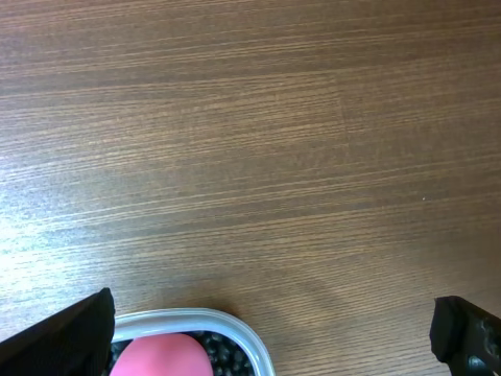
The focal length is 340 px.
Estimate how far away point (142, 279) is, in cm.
26.8
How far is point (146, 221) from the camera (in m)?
0.27
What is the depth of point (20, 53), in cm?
27.9
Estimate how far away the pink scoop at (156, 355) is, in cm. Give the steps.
True size ≈ 5.2 cm
Edge pixels: (120, 355), (207, 355)
Apparent size = 207 − 120 = 87 px
Distance from the camera = focal length × true size / apparent size = 340 × 5.2 / 87 = 20.3 cm
